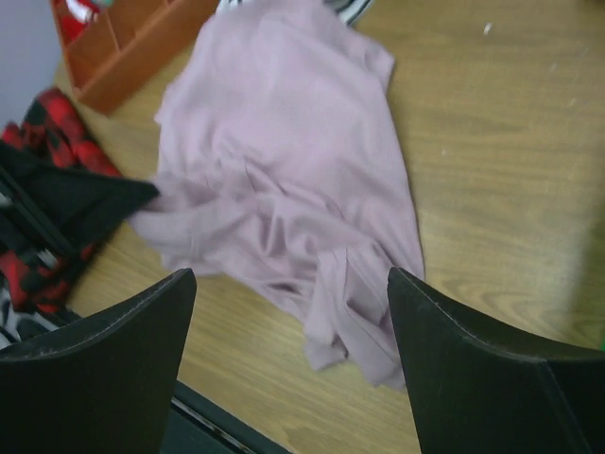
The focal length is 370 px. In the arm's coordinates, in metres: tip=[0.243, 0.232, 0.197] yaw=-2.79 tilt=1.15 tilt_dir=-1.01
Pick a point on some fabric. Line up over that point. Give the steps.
Fabric: at (282, 179)
Going straight down, the gripper lands at: (392, 296)
Offset right in the picture ≈ -0.101 m
Offset up in the picture ≈ 0.120 m
Picture right, in the arm's axes = (cos(yaw), sin(yaw)) = (cos(-2.79), sin(-2.79)) = (-0.939, -0.344)
Picture up, in the arm's axes = (-sin(yaw), cos(yaw)) = (0.344, -0.939)
Move = offset right × picture right + offset up × picture up = -0.101 × (-0.939, -0.344) + 0.120 × (0.344, -0.939) = (0.136, -0.078) m
Target = tip + move = (0.243, 0.232) + (0.136, -0.078) = (0.379, 0.154) m
Distance to move = √(0.136² + (-0.078)²) = 0.157 m
Already lined up (within 0.02 m)? 0.157 ≥ 0.02, so no
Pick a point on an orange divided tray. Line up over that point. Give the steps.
Orange divided tray: at (144, 49)
Going straight down, the gripper lands at: (392, 296)
Offset right in the picture ≈ -0.268 m
Offset up in the picture ≈ 0.302 m
Picture right, in the arm's axes = (cos(yaw), sin(yaw)) = (cos(-2.79), sin(-2.79)) = (-0.939, -0.344)
Picture up, in the arm's axes = (-sin(yaw), cos(yaw)) = (0.344, -0.939)
Move = offset right × picture right + offset up × picture up = -0.268 × (-0.939, -0.344) + 0.302 × (0.344, -0.939) = (0.356, -0.191) m
Target = tip + move = (0.243, 0.232) + (0.356, -0.191) = (0.599, 0.041) m
Distance to move = √(0.356² + (-0.191)²) = 0.404 m
Already lined up (within 0.02 m)? 0.404 ≥ 0.02, so no
